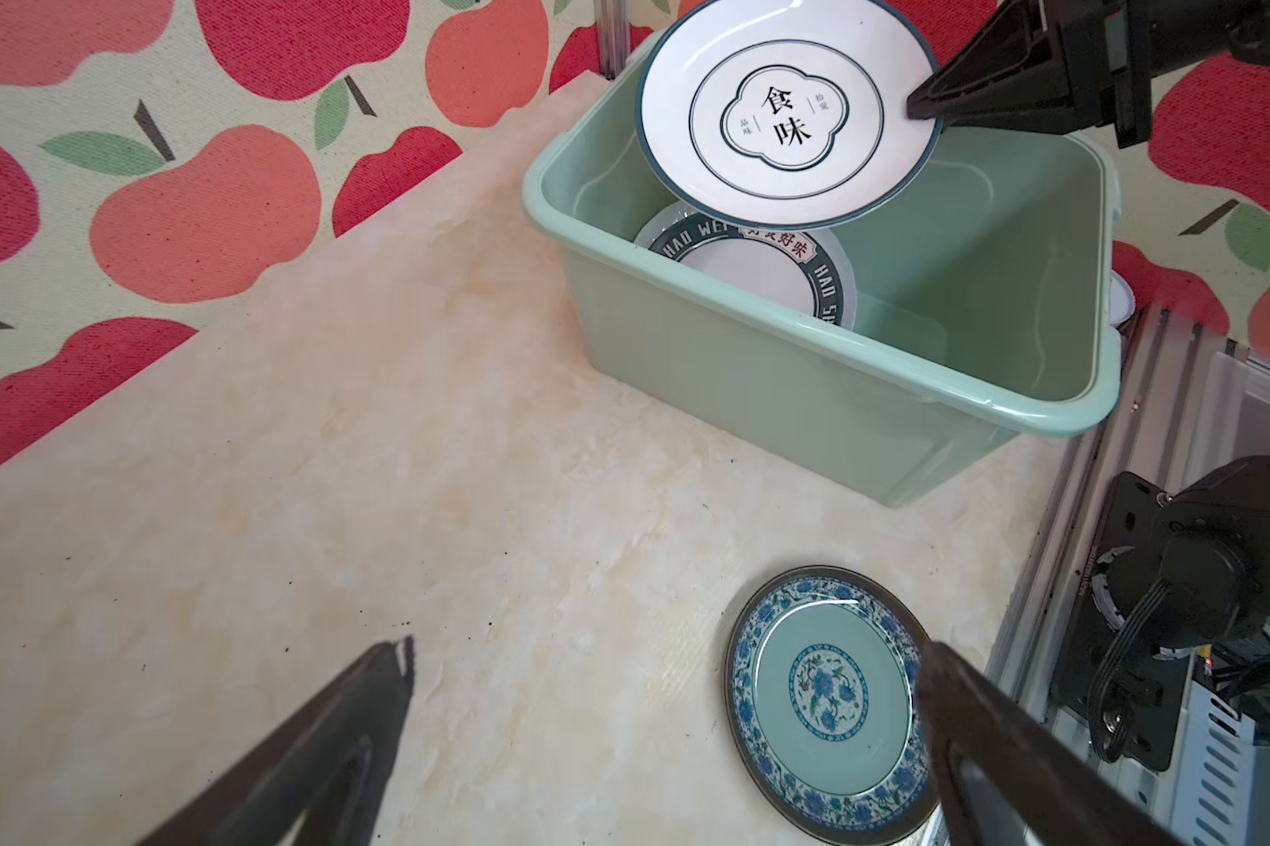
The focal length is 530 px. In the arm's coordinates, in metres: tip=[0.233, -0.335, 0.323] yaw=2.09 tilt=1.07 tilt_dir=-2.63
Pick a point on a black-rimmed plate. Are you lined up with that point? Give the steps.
Black-rimmed plate: pixel (784, 106)
Where the gripper would land, going straight down: (651, 729)
Error right in the picture ≈ 0.074 m
Error up in the picture ≈ 0.276 m
Picture right, in the arm's axes = (cos(yaw), sin(yaw)) = (cos(2.09), sin(2.09)) = (-0.496, 0.868)
Picture up, in the arm's axes = (-sin(yaw), cos(yaw)) = (-0.868, -0.496)
Move = error right · picture right + error up · picture up = 0.074 · (-0.496, 0.868) + 0.276 · (-0.868, -0.496) = (-0.276, -0.073) m
Goal = tip + move = (0.233, -0.335) + (-0.276, -0.073) = (-0.043, -0.408) m
Length of the move = √((-0.276)² + (-0.073)²) = 0.285 m
Lined up (within 0.02 m)? 0.285 ≥ 0.02, so no
